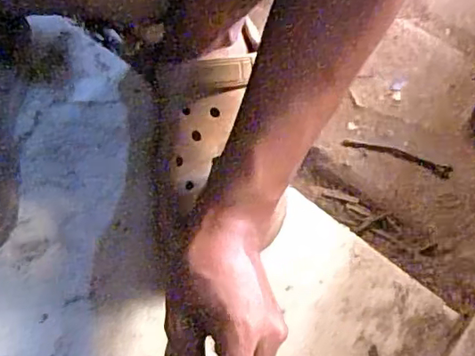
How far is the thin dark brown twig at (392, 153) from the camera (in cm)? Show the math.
Opposite edges: (345, 139), (451, 174)
Actual span: about 10.8 cm
Apparent span = sqrt((451 - 345)^2 + (174 - 139)^2) = 112 px
Focal length: about 550 px
Distance from the camera = focal length * actual span / apparent span = 550 * 10.8 / 112 = 53.0 cm
